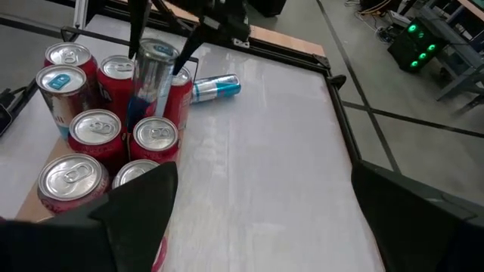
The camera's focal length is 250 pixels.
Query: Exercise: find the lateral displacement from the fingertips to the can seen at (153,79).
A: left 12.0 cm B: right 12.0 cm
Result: A
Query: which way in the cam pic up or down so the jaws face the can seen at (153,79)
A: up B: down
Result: A
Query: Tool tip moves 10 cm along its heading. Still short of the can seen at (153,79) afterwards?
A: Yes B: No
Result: A
